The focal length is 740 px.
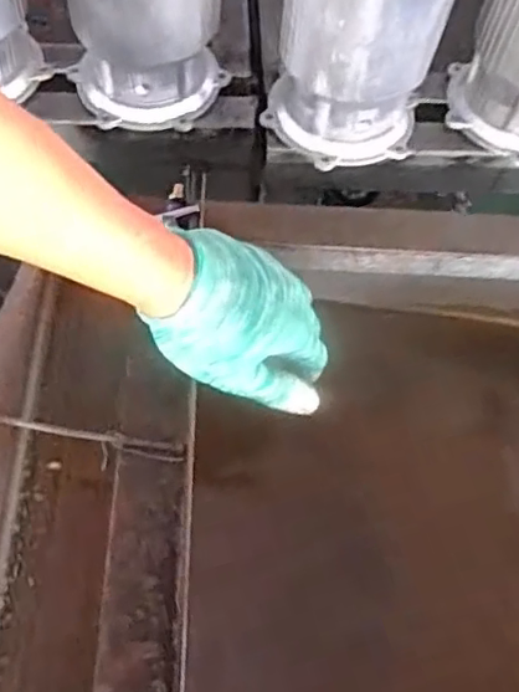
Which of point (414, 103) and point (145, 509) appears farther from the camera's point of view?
point (414, 103)

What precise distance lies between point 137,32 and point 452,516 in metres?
0.505

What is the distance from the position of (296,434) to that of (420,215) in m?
0.260

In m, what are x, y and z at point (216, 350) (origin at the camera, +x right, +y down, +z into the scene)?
(-0.027, 0.002, 0.462)

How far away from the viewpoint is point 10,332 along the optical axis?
1.732 ft

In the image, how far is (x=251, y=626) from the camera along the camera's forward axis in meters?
0.655

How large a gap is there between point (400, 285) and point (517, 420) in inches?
7.66

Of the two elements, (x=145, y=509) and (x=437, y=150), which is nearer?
(x=145, y=509)

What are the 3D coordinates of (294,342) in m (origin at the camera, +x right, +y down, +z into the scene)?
(0.022, -0.004, 0.491)

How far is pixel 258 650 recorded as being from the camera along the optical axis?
25.32 inches

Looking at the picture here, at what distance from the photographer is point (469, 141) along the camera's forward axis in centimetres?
65.2

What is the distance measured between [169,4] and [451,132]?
0.282 meters

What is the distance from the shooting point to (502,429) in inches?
28.78

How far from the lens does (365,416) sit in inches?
29.56

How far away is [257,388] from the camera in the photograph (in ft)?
1.556

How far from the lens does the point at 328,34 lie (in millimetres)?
513

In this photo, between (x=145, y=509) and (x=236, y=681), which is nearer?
(x=145, y=509)

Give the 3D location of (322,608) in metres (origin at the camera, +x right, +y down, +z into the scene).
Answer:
(0.053, 0.224, 0.674)

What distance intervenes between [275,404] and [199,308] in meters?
0.081

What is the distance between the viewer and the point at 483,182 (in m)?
0.677

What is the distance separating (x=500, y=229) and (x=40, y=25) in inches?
18.60
